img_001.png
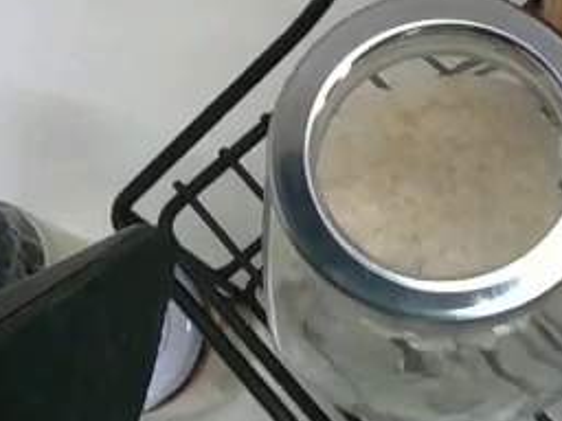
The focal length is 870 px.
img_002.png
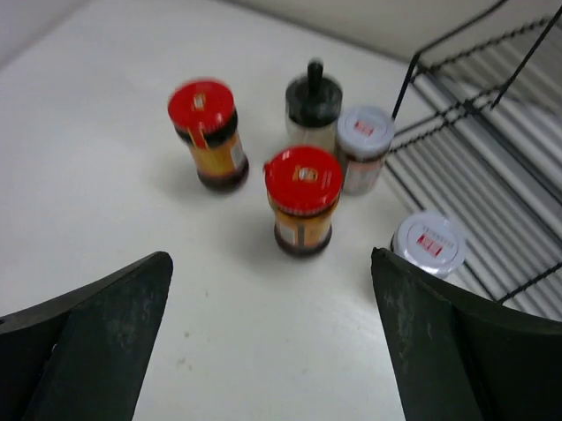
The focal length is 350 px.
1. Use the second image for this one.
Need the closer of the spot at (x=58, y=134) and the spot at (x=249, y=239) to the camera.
spot at (x=249, y=239)
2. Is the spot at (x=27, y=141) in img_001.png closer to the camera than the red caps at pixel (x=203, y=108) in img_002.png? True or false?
false
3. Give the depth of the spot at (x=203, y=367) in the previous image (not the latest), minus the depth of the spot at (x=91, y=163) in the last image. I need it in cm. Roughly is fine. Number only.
-12
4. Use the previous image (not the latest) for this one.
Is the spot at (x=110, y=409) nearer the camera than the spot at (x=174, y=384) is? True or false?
true
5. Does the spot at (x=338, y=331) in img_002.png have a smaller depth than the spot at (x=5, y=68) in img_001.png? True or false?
true
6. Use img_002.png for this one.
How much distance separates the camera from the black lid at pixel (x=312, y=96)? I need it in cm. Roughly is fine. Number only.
36
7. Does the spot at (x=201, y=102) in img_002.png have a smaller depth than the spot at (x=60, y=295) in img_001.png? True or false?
false
